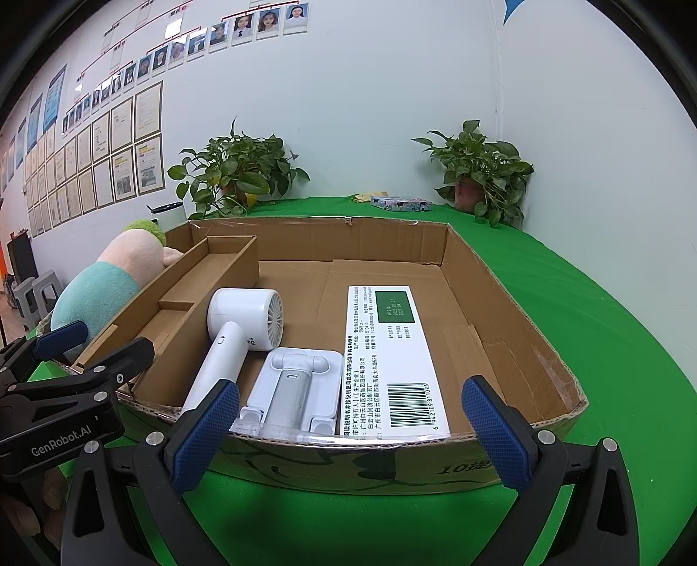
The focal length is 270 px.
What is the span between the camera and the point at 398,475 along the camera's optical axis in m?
0.124

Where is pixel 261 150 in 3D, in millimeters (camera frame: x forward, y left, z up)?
(1034, 402, 696)

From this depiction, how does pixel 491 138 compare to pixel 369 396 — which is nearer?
pixel 369 396

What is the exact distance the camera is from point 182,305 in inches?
9.88

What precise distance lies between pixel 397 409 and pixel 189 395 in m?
0.152

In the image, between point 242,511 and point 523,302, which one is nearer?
point 242,511

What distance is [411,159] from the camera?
1166mm

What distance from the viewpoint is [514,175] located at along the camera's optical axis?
34.05 inches

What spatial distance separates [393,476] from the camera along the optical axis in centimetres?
12.4

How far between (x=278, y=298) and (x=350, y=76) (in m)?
1.321

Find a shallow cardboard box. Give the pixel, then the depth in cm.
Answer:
(514, 314), 21.9 cm

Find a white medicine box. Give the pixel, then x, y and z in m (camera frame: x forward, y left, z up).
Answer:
(392, 353), at (0.241, -0.040, -0.046)

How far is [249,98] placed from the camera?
1051mm

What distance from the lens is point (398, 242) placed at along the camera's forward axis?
459mm

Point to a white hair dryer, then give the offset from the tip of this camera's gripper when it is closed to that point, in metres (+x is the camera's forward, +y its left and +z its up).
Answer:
(238, 331), offset (0.096, 0.101, 0.011)

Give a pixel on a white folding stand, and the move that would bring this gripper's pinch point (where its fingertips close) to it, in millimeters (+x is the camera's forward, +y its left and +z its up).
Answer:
[296, 383], offset (66, 41, -25)

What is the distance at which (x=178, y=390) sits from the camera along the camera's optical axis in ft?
0.580

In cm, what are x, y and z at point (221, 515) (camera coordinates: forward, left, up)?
(11.9, 8.4, -14.0)

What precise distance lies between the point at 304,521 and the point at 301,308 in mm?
250

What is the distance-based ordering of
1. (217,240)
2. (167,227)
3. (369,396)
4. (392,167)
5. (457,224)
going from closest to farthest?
1. (369,396)
2. (217,240)
3. (167,227)
4. (457,224)
5. (392,167)

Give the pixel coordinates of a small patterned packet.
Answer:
[401,203]

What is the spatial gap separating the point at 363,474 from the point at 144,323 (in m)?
0.256
